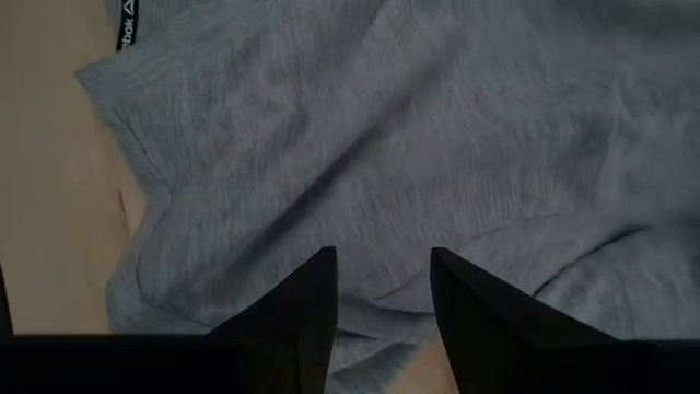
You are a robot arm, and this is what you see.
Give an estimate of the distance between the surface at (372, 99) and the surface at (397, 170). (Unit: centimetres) I get 3.6 centimetres.
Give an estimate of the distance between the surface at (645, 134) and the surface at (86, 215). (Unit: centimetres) I get 28.2 centimetres.
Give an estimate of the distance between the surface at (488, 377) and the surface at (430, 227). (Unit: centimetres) I get 10.5 centimetres.
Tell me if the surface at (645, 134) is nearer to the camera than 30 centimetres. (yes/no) yes
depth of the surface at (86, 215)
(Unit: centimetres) Its depth is about 16.7 centimetres.
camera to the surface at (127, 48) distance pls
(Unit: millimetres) 167 millimetres from the camera.
